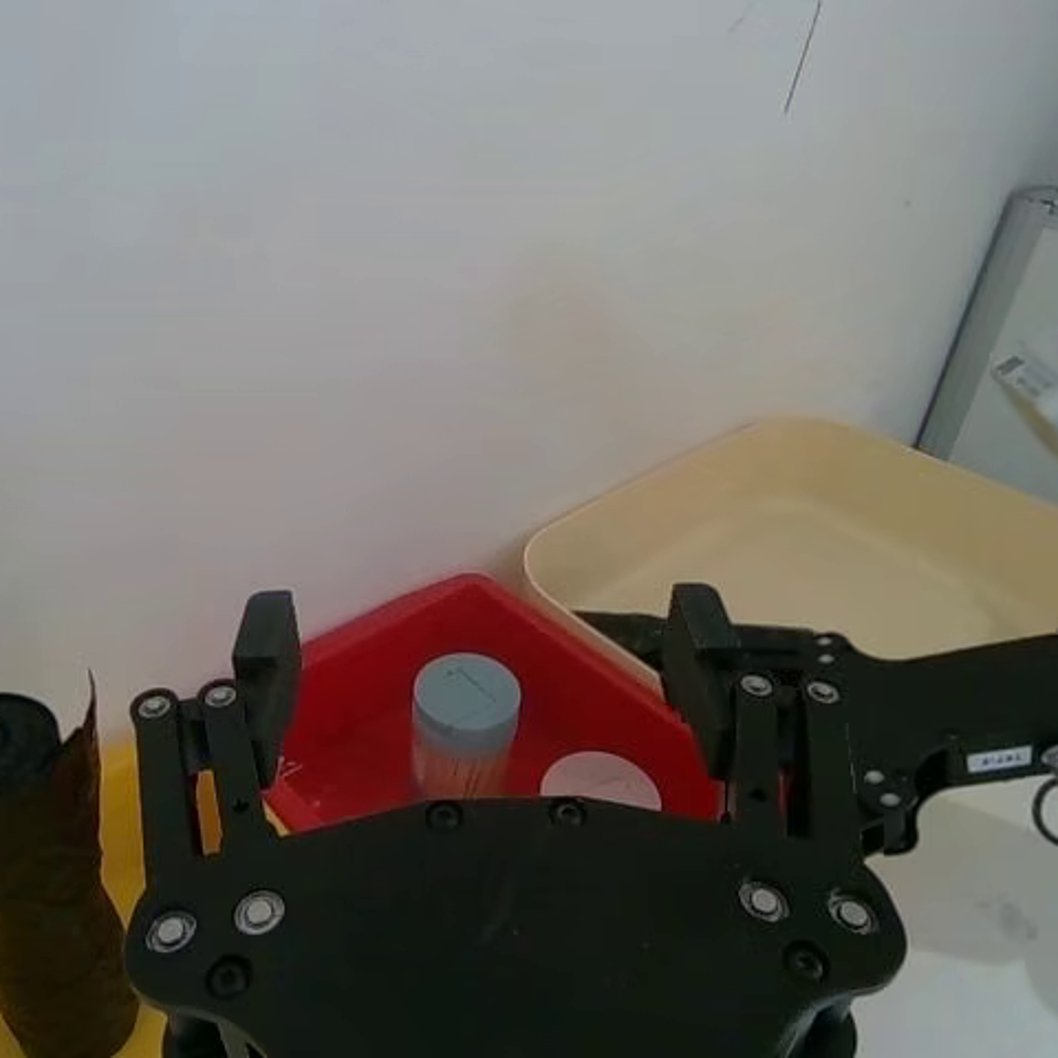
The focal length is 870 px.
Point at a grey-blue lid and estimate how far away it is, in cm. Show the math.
Pixel: (463, 693)
Opposite edges: (416, 701), (519, 709)
Size in the image = sqrt((519 - 416)^2 + (709 - 701)^2) = 103 px
True size ≈ 4.8 cm
Depth = focal length * true size / size in the image = 870 * 4.8 / 103 = 40.5 cm
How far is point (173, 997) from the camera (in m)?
0.098
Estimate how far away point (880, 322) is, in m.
0.850
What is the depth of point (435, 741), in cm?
40.2
